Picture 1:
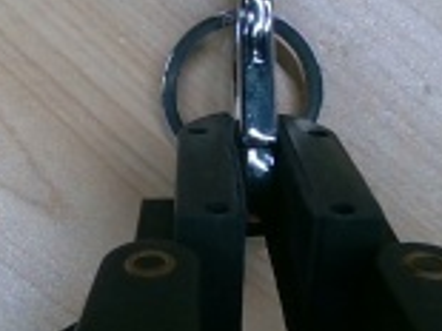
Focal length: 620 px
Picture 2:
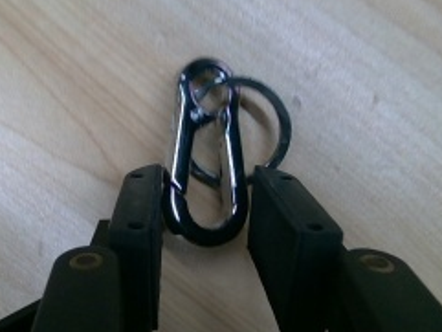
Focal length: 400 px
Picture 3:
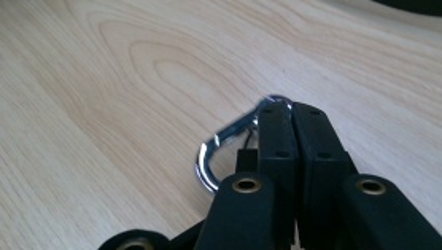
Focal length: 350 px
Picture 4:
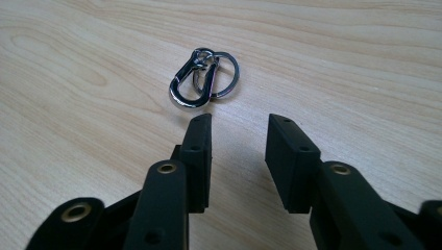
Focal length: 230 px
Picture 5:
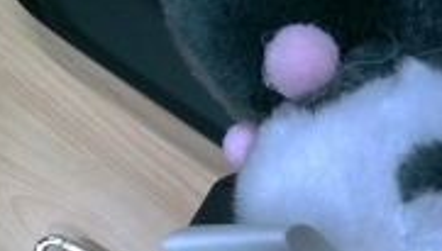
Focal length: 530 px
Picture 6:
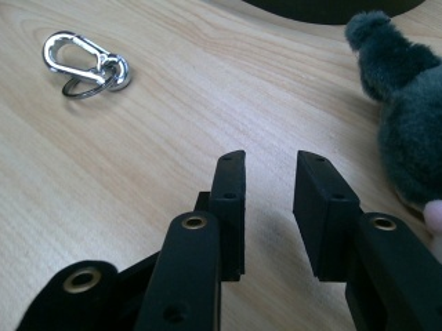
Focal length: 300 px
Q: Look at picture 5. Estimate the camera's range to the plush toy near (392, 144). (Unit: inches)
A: 2.6 inches
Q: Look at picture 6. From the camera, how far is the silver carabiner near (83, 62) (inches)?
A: 7.0 inches
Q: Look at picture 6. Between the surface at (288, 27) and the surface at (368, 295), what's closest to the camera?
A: The surface at (368, 295)
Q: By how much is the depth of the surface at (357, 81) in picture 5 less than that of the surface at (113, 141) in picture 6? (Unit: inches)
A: 3.2 inches
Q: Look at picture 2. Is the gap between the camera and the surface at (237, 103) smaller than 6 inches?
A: Yes
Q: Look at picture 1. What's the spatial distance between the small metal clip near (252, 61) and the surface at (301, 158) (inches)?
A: 0.6 inches
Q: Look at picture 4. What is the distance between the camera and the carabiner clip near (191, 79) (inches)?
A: 5.8 inches
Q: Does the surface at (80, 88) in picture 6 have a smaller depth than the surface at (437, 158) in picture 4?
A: No
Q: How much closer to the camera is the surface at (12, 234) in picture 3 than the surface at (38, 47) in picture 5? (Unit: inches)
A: 8.8 inches
